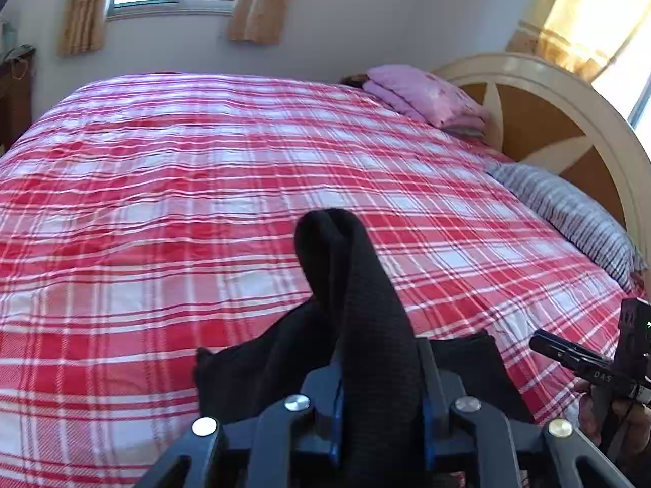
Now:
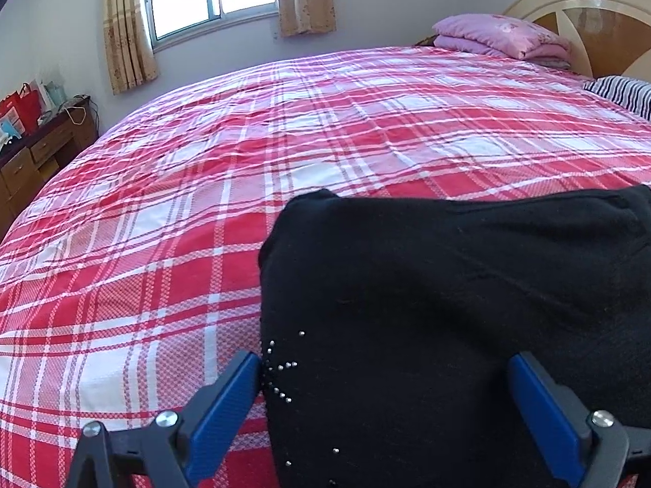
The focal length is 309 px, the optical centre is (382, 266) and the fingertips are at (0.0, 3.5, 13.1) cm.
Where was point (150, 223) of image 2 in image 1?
[127, 303]
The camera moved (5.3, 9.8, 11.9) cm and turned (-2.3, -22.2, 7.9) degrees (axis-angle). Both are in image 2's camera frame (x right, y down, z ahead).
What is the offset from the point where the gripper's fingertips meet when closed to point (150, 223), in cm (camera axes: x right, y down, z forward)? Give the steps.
In image 1: (127, 303)
Lens distortion: too large to triangulate
Estimated depth ≈ 22.0 cm
Right of the camera ≈ -21.0 cm
Down from the camera ≈ -3.8 cm
From the fingertips = (right, down, depth) - fingertips = (-21.0, -3.8, 22.0) - (0.0, 3.5, 13.1) = (-21.0, -7.3, 8.9) cm
If I closed now, would that point be between the fingertips? no
